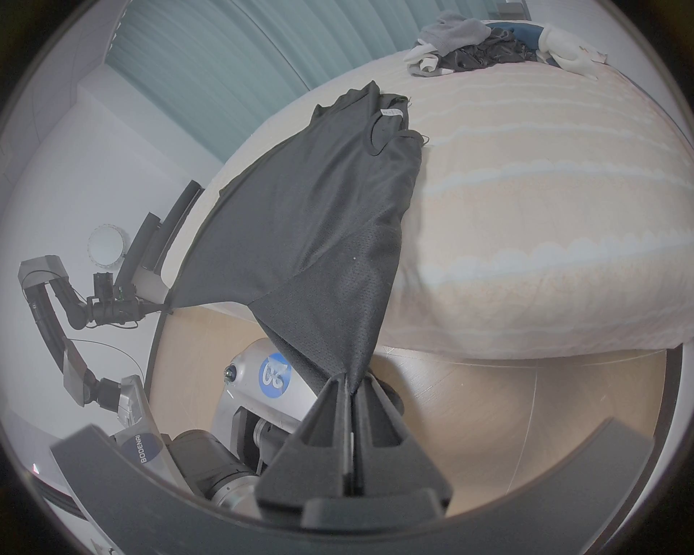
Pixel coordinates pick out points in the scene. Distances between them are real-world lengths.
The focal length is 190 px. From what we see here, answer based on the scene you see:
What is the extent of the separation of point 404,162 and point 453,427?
0.527 meters

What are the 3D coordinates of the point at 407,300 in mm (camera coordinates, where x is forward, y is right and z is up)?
(139, 47, -18)

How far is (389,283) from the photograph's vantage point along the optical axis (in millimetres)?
111

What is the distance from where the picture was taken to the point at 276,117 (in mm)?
936

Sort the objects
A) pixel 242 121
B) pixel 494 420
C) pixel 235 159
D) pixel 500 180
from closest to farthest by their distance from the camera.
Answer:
pixel 500 180 < pixel 494 420 < pixel 235 159 < pixel 242 121

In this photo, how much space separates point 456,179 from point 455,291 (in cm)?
9.2

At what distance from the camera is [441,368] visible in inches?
15.88

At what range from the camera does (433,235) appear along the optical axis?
0.124 meters

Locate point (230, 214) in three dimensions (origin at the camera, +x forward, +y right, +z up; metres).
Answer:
(0.337, -0.238, 0.130)

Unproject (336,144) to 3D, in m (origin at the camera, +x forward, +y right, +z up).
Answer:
(0.235, -0.015, 0.190)

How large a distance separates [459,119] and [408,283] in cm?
21.3

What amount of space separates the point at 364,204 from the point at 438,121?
0.541ft

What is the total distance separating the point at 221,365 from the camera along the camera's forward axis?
0.840 m

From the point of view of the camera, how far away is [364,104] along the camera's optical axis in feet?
0.883

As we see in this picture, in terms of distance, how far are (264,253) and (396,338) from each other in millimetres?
193

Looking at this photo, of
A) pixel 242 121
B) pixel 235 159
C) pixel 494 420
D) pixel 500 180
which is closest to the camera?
pixel 500 180

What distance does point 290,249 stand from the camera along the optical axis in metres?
0.196

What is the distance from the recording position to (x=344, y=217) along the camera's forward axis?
168mm

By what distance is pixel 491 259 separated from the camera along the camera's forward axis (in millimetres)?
102

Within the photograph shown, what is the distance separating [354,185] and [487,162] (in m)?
0.128

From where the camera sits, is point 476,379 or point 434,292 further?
point 476,379

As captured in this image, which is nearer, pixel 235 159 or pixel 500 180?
pixel 500 180

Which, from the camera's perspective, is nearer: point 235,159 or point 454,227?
point 454,227
